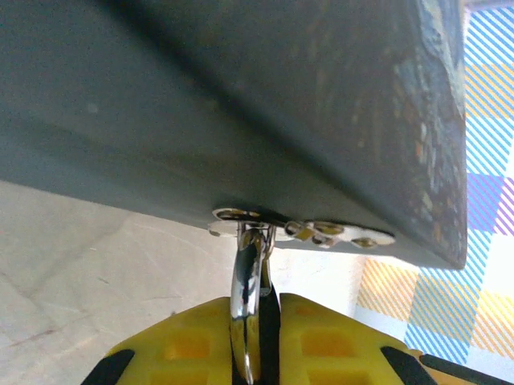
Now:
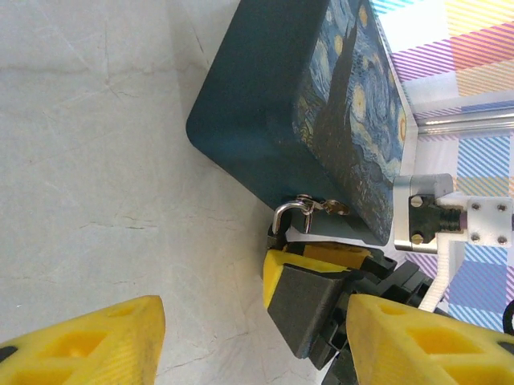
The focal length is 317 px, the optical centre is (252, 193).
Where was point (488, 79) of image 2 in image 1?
out of view
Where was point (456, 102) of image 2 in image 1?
out of view
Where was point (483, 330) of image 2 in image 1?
on the gripper
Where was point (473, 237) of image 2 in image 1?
moved
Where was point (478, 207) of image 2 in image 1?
moved
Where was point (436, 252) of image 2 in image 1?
moved
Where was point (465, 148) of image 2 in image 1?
[478, 24]
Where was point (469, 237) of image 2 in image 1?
moved
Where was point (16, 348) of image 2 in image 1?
on the gripper
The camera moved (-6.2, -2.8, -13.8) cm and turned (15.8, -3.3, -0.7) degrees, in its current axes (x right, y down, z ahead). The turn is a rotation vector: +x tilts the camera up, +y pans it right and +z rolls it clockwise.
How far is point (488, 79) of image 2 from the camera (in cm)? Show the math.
Same point in image 1: out of view, so can't triangulate
Depth: about 56.6 cm
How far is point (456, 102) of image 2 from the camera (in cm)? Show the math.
Same point in image 1: out of view, so can't triangulate
Depth: about 64.5 cm
